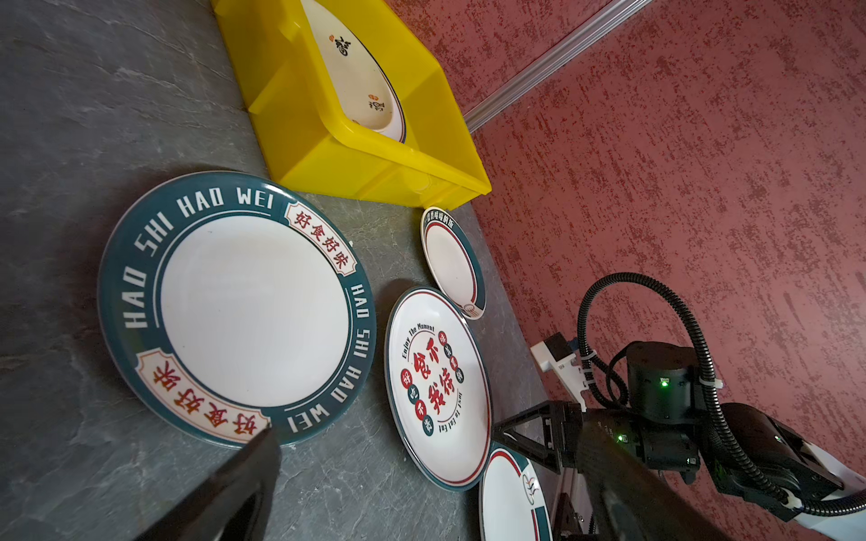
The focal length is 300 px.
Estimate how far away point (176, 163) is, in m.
0.211
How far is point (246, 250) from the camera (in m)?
0.223
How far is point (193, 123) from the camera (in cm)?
23.2
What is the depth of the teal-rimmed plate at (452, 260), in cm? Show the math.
Actual size ≈ 18.4 cm
Edge pixels: (426, 209), (480, 316)
Apparent size = sqrt((480 - 426)^2 + (316 - 209)^2) = 120 px
Depth = focal length * actual size / apparent size = 300 * 18.4 / 120 = 46.0 cm
